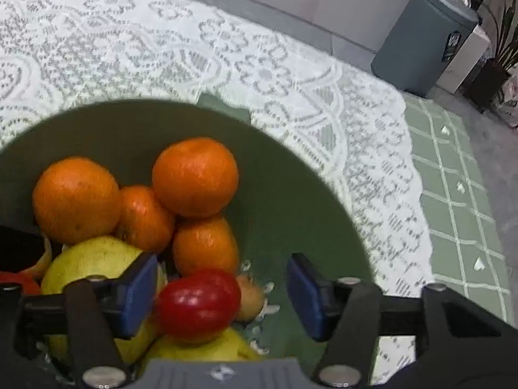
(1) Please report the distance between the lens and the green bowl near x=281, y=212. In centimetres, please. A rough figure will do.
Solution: 23 centimetres
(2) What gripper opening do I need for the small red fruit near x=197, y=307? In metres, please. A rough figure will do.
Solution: 0.04 metres
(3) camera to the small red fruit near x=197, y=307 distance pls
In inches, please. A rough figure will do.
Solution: 6 inches
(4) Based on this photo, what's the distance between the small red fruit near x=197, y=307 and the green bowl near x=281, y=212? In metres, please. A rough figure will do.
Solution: 0.09 metres
